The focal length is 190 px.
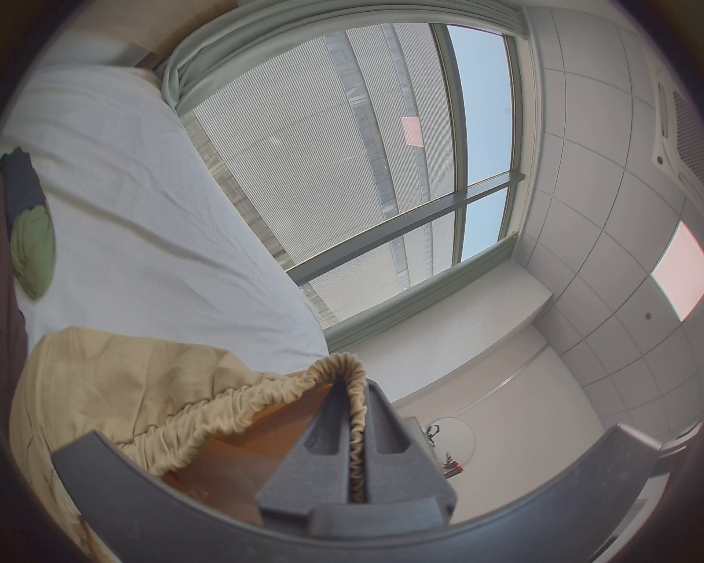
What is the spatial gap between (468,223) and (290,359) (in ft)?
6.549

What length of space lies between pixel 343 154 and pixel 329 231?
55.3cm

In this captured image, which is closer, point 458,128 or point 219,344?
point 219,344

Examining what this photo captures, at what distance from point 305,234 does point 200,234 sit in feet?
2.788

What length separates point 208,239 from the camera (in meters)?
0.567

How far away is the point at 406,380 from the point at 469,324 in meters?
0.931

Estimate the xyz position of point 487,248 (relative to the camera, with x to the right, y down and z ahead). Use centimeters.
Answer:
(161.7, -39.6, 194.6)

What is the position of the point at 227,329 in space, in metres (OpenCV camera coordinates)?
(-0.367, 0.142, 0.493)

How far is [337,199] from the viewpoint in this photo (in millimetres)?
1245

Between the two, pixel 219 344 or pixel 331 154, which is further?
pixel 331 154

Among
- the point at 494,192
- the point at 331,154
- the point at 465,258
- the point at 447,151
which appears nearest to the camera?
the point at 331,154

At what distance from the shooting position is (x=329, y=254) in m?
1.471

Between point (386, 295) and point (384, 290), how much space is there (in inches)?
3.85

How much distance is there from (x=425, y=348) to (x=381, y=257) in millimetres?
1098

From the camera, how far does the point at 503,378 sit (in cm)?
191.8

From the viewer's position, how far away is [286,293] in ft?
3.685

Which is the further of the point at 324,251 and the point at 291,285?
the point at 324,251

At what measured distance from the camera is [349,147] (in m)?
1.035

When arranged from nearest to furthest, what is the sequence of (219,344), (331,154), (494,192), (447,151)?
(219,344), (331,154), (447,151), (494,192)

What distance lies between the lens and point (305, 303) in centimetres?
141.5

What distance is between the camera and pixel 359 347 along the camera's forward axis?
6.772 ft

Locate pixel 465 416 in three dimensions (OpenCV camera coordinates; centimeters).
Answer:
(140.5, 167.2, 182.7)

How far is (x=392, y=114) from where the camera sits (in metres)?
0.951
